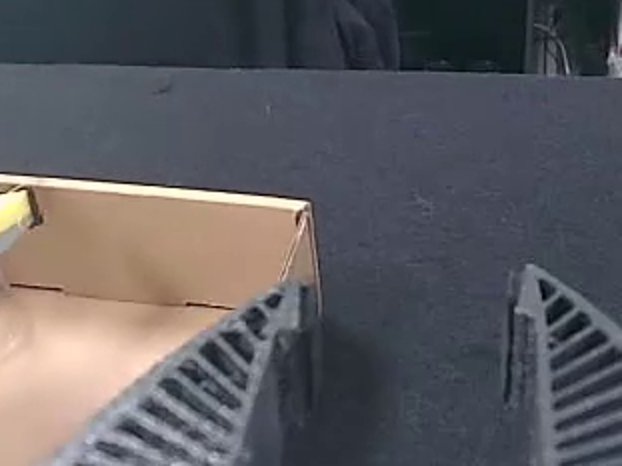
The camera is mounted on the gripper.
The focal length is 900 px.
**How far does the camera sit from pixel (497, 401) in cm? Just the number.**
28.0

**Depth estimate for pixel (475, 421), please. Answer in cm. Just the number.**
27.6

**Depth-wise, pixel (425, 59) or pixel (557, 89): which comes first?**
pixel (557, 89)

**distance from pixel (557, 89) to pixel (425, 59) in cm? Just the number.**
119.1

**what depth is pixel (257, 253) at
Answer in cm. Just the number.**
30.3

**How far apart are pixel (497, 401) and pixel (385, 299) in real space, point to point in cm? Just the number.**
5.7

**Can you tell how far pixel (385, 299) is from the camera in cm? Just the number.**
31.8

